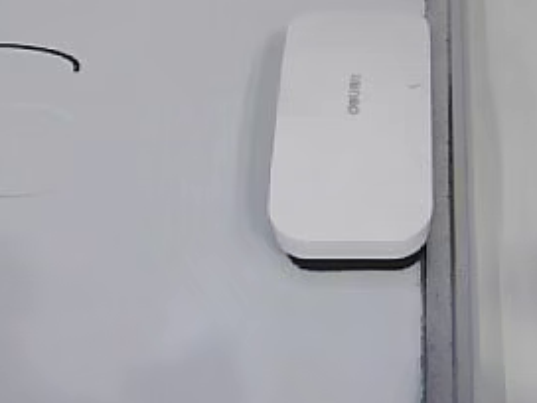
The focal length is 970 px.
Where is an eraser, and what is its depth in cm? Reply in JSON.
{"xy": [350, 137], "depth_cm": 37.4}
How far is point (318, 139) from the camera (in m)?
0.374
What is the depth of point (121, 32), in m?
0.457
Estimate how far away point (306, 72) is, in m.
0.398
